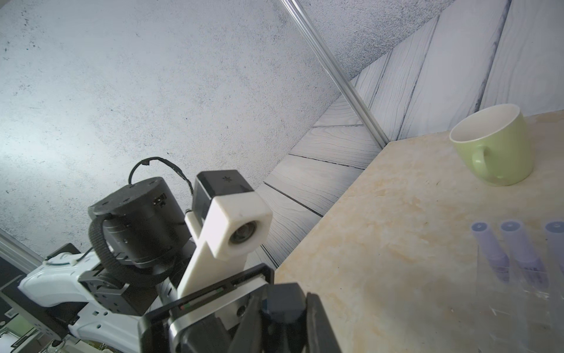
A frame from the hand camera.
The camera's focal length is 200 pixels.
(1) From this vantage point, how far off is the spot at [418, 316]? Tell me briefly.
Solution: 272 mm.
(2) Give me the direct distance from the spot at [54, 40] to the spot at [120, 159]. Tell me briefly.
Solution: roughly 281 mm
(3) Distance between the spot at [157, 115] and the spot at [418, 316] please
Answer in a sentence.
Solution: It's about 701 mm.
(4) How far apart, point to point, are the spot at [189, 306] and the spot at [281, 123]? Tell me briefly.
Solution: About 606 mm.
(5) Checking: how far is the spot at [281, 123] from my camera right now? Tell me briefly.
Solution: 659 mm or so.
